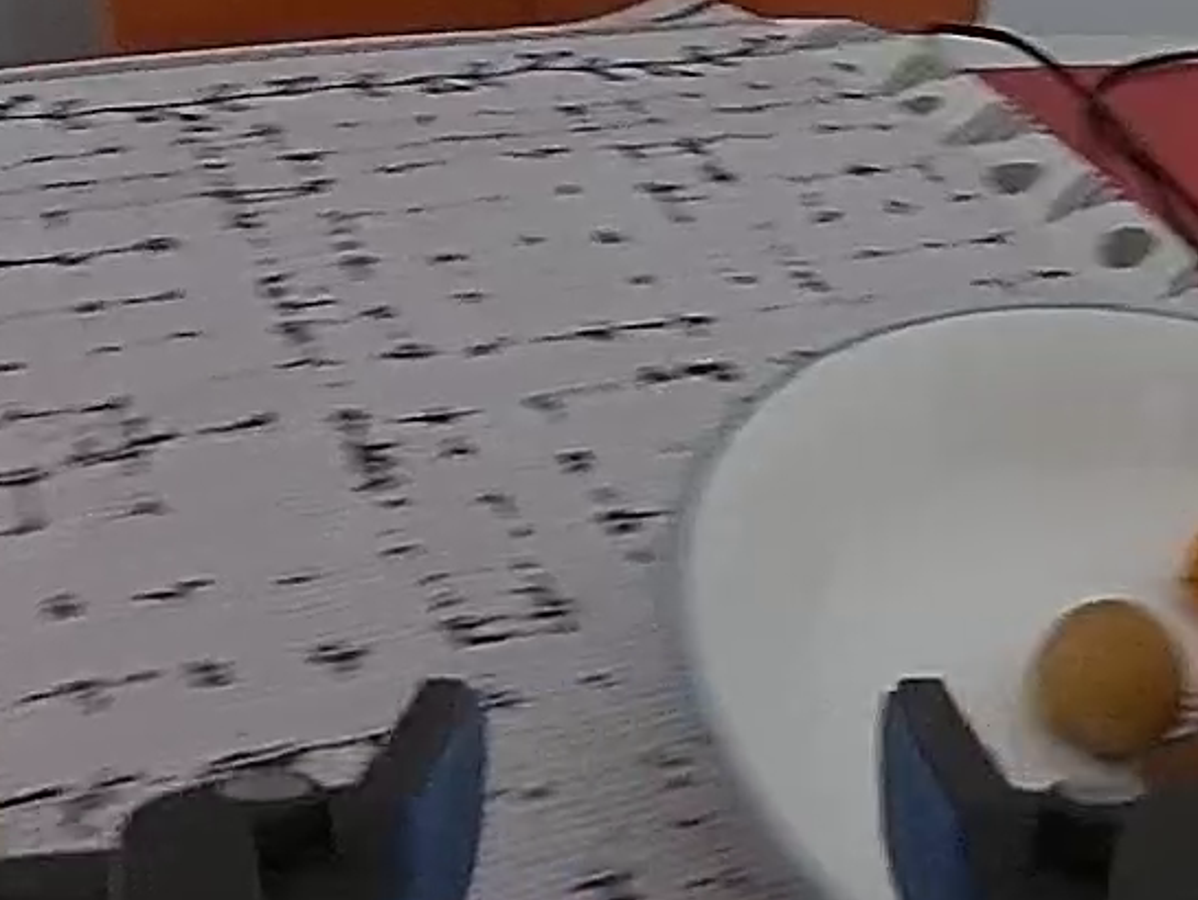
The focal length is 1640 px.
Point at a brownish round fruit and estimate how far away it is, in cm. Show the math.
Pixel: (1102, 672)
Endpoints: (1072, 742), (1151, 610)
Size in pixels = sqrt((1151 - 1072)^2 + (742 - 610)^2) = 154 px
True size ≈ 2.6 cm
Distance = focal length * true size / size in pixels = 1640 * 2.6 / 154 = 27.7 cm
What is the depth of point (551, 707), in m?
0.273
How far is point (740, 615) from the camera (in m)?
0.250
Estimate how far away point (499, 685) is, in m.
0.274
